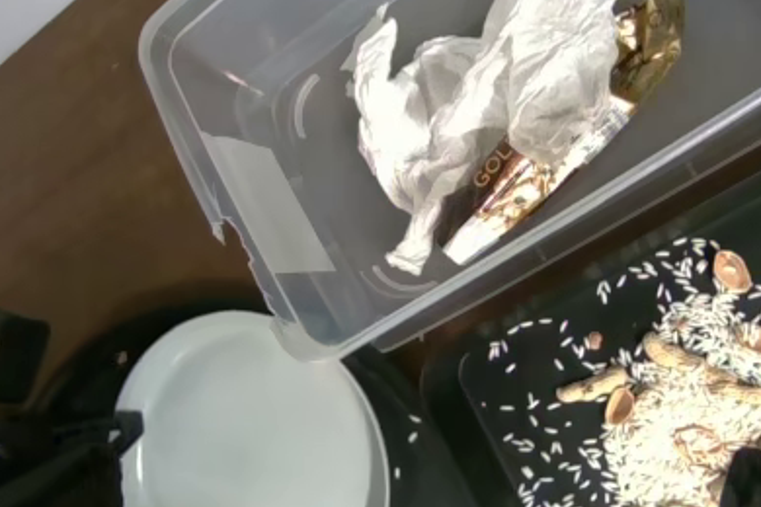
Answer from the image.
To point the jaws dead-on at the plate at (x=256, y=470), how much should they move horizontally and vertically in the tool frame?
left 9.8 centimeters, then down 21.0 centimeters

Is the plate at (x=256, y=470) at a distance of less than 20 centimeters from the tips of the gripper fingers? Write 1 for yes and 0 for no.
0

